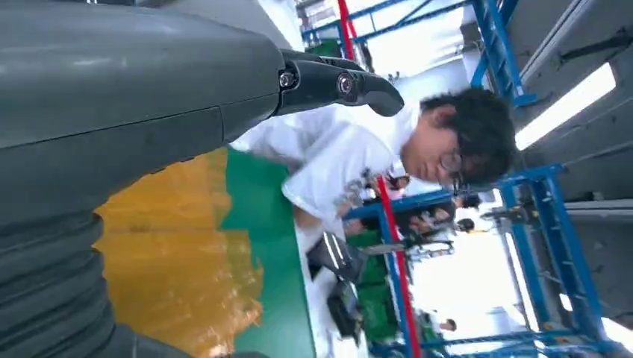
In terms of distance from the camera, does the spot at pixel 108,227 exceed the spot at pixel 401,331? Yes or no?
no
How far are the spot at pixel 401,331 and the spot at pixel 108,227 from each other? (in m)
2.3 metres
